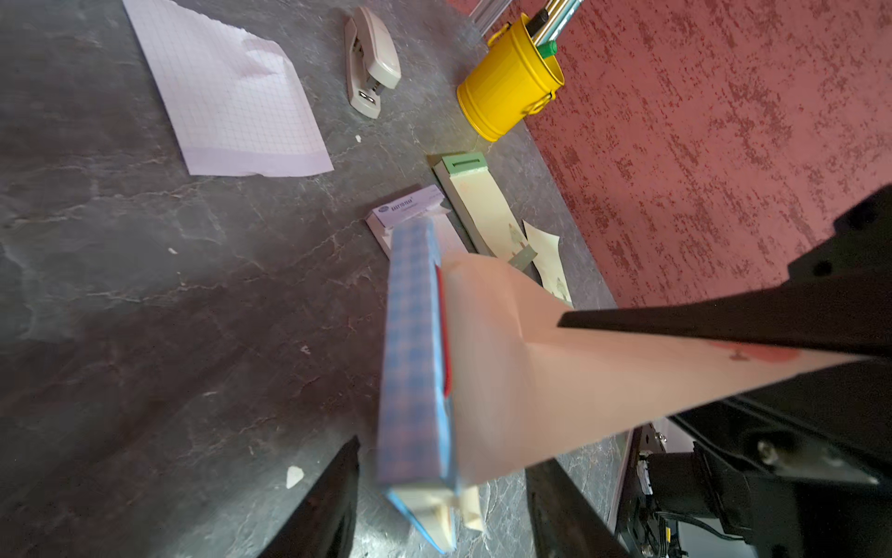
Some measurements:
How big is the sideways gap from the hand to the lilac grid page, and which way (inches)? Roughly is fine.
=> left by 5 in
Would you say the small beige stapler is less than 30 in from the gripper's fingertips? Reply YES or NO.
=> YES
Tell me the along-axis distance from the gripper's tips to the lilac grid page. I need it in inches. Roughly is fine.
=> 7 in
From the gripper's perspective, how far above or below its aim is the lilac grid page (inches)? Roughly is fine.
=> up by 4 in
